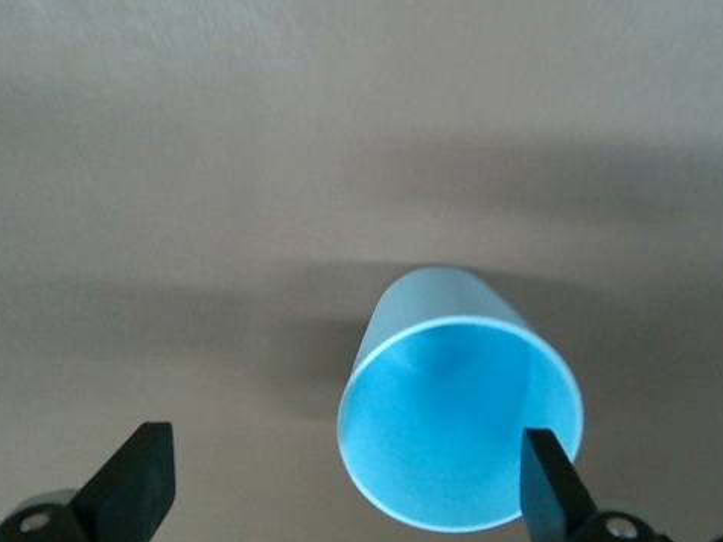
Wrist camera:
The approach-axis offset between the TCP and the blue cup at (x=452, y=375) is 106 mm.
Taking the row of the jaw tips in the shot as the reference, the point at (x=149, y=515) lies below it.
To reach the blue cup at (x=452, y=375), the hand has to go right.
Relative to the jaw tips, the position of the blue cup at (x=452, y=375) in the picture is higher.
